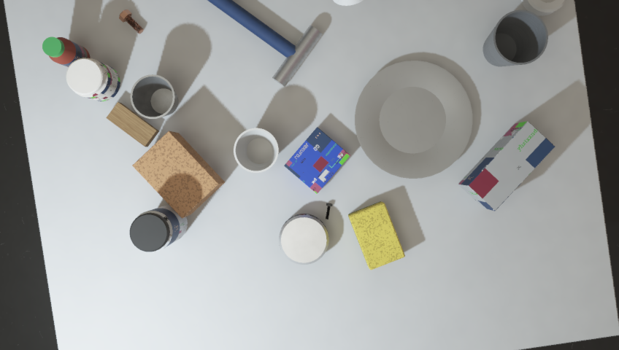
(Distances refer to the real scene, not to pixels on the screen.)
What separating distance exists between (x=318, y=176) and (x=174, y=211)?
24.7cm

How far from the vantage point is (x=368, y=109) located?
3.783 feet

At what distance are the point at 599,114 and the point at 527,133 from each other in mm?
876

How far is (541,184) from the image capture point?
1.17m

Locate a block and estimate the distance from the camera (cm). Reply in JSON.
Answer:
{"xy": [132, 124], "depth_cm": 114.3}

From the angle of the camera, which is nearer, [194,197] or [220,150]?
[194,197]

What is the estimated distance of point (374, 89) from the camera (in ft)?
3.78

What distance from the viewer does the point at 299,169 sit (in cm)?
113.9

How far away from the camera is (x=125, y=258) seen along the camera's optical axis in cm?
117.0

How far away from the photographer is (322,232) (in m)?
1.13

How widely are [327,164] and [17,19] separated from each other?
23.32 inches

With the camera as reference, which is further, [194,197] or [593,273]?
[593,273]

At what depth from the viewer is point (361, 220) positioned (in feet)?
3.71

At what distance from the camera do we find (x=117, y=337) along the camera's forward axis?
117.3cm

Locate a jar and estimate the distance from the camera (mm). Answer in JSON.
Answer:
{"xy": [93, 79], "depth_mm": 1066}

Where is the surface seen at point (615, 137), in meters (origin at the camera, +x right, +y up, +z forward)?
(0.840, 0.103, 1.842)

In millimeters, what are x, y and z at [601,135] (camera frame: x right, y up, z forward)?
(799, 109, 1841)

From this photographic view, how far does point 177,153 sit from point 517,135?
21.66 inches
